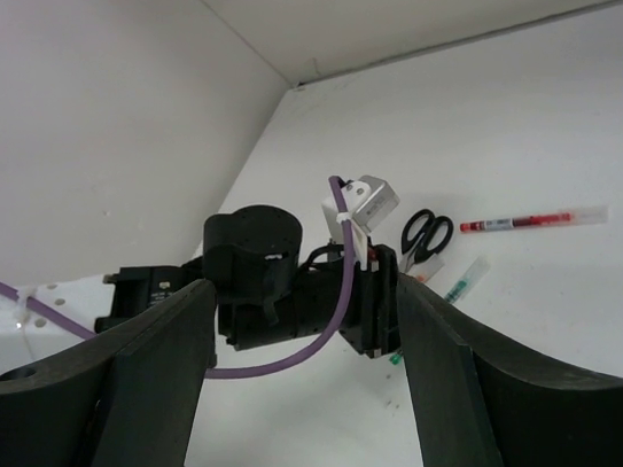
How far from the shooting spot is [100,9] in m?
0.788

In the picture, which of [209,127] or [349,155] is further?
[209,127]

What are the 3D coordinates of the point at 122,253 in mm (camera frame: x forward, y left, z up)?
(835, 346, -35)

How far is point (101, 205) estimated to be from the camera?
808 mm

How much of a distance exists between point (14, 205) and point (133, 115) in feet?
0.825

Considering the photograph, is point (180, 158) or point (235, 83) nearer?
point (180, 158)

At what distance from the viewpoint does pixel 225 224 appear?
321 mm

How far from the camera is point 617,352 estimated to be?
1.120 ft

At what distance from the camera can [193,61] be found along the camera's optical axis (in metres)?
0.897

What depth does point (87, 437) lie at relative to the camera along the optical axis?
7.0cm

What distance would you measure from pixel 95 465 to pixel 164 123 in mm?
871

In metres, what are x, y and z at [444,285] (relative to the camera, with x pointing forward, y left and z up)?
(0.476, -0.141, -0.054)

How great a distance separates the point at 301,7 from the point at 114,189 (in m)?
0.467

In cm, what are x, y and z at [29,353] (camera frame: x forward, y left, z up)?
(32.5, 20.1, -8.6)

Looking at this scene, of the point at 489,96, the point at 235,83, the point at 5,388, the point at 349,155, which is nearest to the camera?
the point at 5,388

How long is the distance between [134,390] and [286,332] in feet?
0.927

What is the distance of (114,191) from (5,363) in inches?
21.21

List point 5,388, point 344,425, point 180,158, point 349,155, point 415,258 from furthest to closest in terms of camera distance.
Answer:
point 180,158 > point 349,155 > point 415,258 > point 344,425 > point 5,388

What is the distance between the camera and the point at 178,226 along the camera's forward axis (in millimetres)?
897

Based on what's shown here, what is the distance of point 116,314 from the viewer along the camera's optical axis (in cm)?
33.3

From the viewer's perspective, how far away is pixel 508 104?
545mm

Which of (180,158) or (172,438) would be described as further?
(180,158)

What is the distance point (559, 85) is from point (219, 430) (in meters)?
0.590
